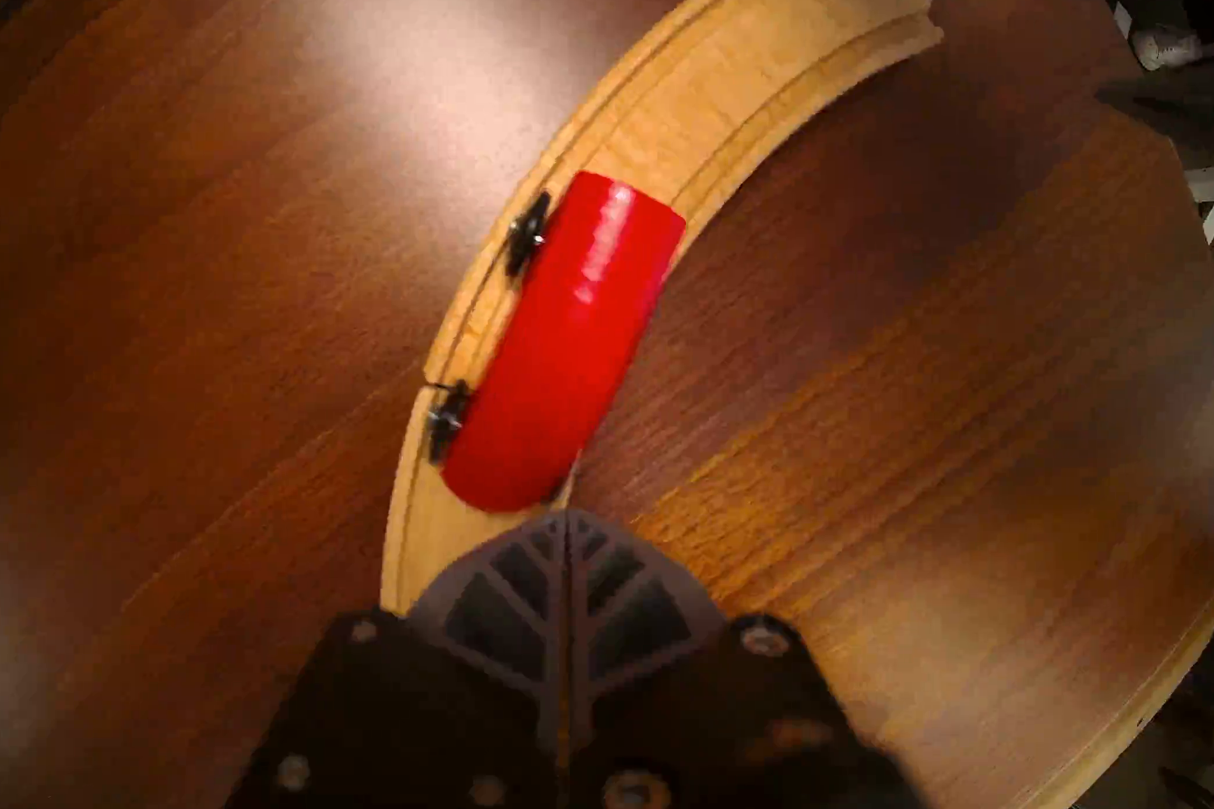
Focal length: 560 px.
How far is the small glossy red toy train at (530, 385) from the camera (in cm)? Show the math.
Real size ~ 7.8 cm
Edge pixels: (478, 507), (620, 182)
Size in pixels = sqrt((620 - 478)**2 + (507 - 182)**2) = 355 px
Distance = focal length * real size / size in pixels = 560 * 7.8 / 355 = 12.3 cm
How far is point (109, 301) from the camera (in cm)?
12.7
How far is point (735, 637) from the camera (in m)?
0.07
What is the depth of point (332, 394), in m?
0.14
